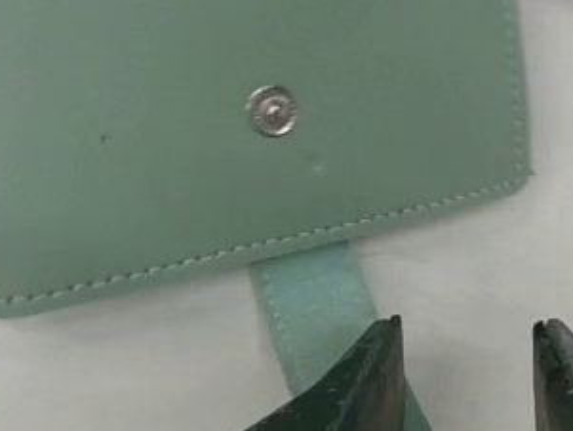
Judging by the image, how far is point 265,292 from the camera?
0.532 ft

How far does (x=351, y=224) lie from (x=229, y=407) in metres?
0.04

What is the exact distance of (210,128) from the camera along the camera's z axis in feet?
0.48

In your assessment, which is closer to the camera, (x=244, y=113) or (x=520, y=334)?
(x=244, y=113)

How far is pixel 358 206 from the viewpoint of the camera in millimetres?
156

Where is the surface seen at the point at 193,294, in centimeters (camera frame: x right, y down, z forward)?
(-1.7, 1.5, 16.4)

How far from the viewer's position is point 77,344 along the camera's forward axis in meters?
0.16

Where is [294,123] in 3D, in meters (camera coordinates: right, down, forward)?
(0.002, -0.016, 0.150)

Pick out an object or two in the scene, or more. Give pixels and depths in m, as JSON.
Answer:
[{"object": "card holder", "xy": [187, 29], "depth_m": 0.143}]

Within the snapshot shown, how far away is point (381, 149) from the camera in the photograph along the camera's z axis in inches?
6.14

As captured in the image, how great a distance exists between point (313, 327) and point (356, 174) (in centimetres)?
3.1

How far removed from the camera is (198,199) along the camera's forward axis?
0.15 m

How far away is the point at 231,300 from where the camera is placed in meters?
0.17

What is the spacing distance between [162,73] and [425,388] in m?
0.09

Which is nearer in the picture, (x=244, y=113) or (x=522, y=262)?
(x=244, y=113)

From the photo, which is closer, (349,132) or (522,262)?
(349,132)

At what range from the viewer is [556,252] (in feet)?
0.60
